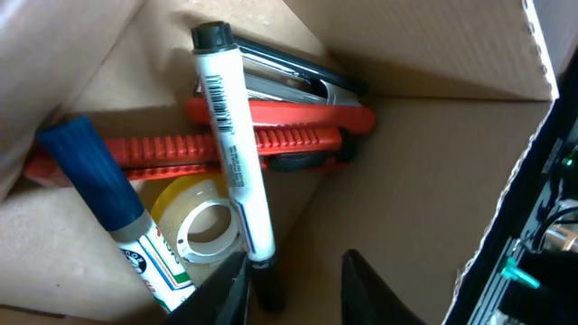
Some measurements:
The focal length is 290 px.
> Should the arm shift up or down, in the image from its camera, to be aimed at the red box cutter near (303, 131)?
Up
> How much further along its pointing direction must the tool tip go to reach the level of the red box cutter near (303, 131)? Report lengths in cm.
6.7 centimeters
> teleop check: sideways distance from claw to the red box cutter near (303, 131)? Report lengths in cm.
Right by 0.7 centimeters
